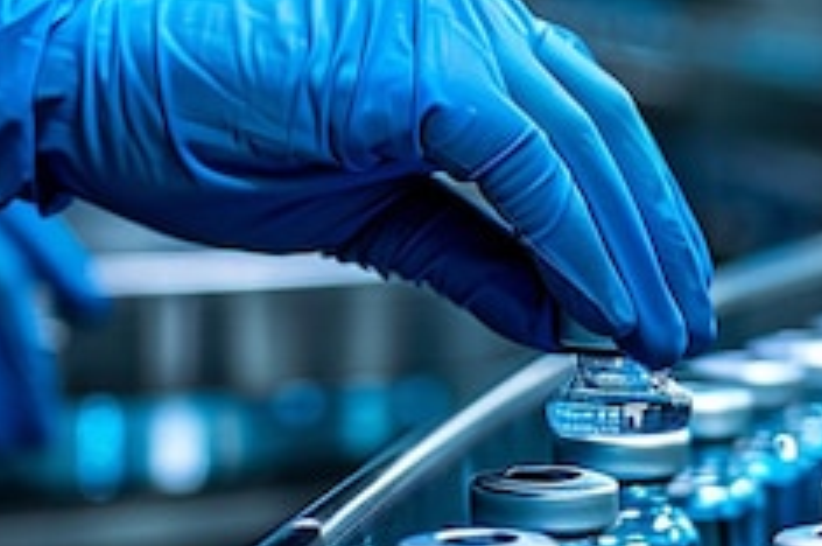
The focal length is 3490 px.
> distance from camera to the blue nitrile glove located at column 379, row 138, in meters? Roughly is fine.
around 0.76 meters
